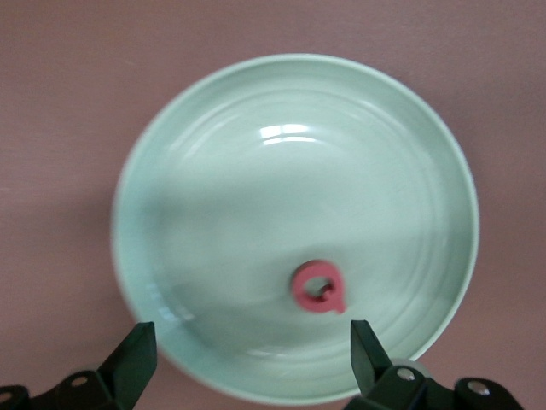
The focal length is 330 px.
- the red letter at pixel (320, 288) forward offset from the jaw tips along the tool axis (cm): 4.1
- gripper centering move for the red letter at pixel (320, 288) (cm; count left and up as positive): -3.9, 0.4
